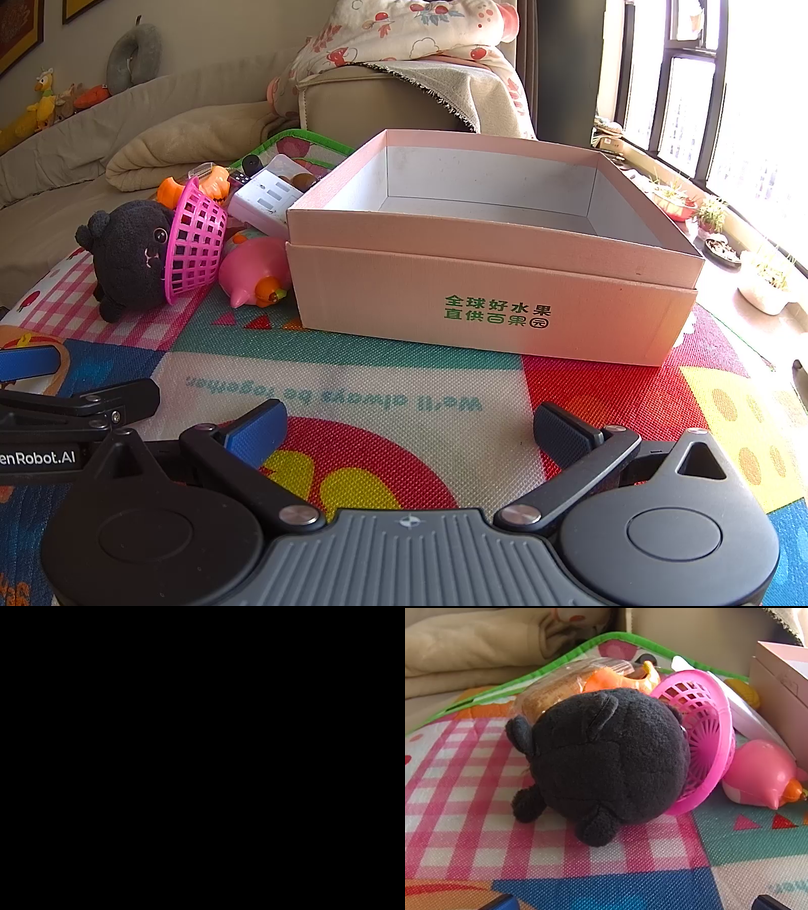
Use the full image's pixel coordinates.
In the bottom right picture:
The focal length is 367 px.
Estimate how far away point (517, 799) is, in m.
0.194
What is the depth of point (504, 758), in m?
0.259
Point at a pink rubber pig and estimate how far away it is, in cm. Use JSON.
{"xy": [763, 776], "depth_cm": 19.4}
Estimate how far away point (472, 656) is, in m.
0.542
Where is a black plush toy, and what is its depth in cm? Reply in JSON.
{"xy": [604, 763], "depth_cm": 15.5}
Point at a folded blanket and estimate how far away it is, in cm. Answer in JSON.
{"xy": [435, 655], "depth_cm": 53.6}
